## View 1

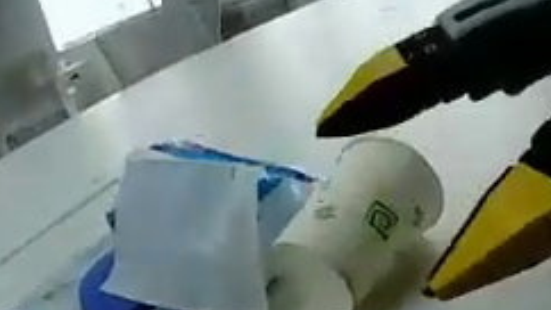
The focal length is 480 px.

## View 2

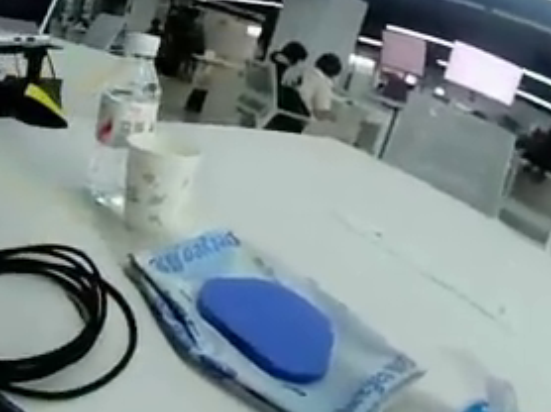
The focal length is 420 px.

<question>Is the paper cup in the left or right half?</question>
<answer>left</answer>
